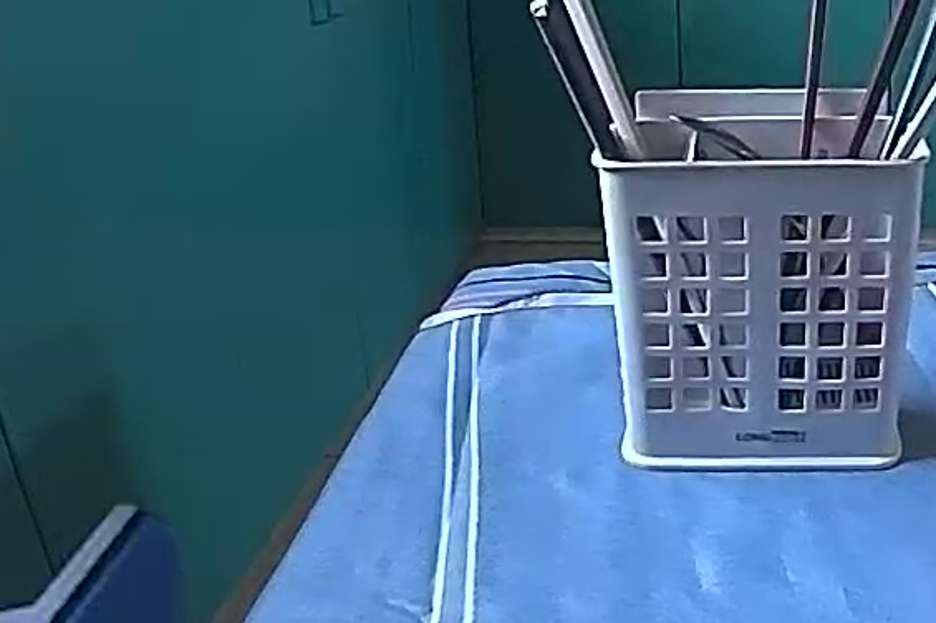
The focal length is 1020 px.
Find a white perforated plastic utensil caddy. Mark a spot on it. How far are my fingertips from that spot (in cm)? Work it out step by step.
Where the fingertips would meet: at (585, 487), depth ~ 13.1 cm
White perforated plastic utensil caddy: at (759, 280), depth ~ 44.8 cm
Forward = object depth - fingertip depth = 44.8 - 13.1 = 31.7 cm
Right of the fingertips ~ 7.6 cm
Down from the fingertips ~ -0.8 cm
Total distance = sqrt(forward**2 + right**2 + down**2) = sqrt(31.7**2 + 7.6**2 + (-0.8)**2) = 32.6 cm
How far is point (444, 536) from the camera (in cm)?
44.1
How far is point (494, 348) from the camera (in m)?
0.61
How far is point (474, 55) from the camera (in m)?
2.06
